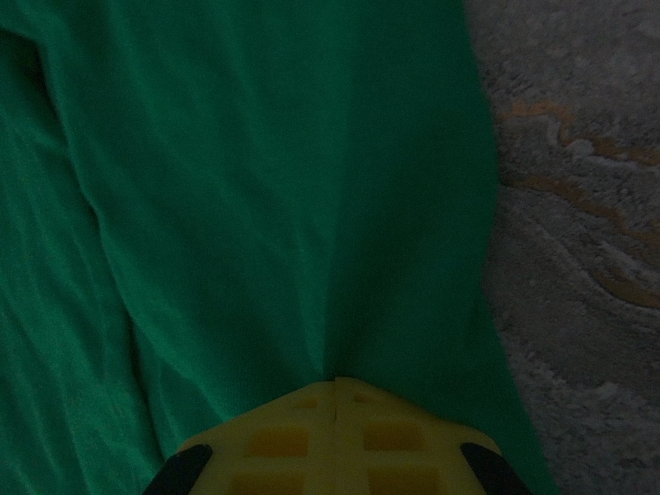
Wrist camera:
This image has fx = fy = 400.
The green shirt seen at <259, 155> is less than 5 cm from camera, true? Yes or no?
no
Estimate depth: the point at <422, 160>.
8.1 cm
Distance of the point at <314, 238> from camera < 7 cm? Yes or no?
no
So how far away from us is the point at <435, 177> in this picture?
8.0 cm
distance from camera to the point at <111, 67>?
11.7 cm
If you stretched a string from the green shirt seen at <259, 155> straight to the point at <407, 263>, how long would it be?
4.5 cm
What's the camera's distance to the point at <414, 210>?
8.4 cm
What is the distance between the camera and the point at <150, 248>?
11.3 cm
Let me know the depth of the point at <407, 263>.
8.6 cm
